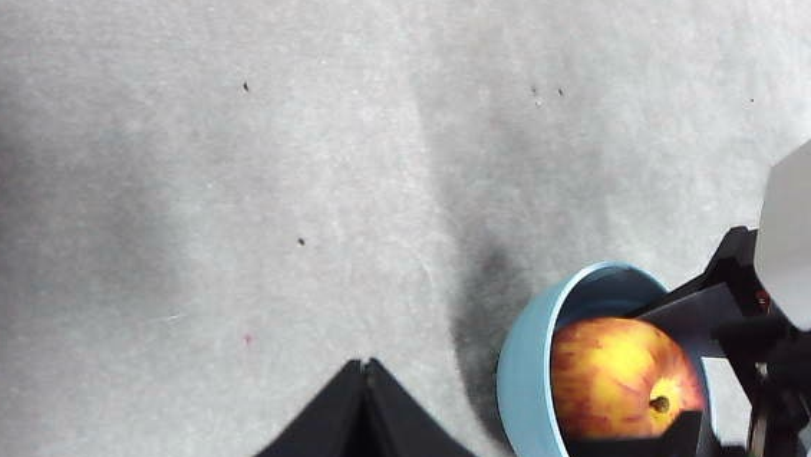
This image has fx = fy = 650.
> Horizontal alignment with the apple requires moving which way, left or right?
Right.
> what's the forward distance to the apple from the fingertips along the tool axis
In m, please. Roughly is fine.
Approx. 0.13 meters.
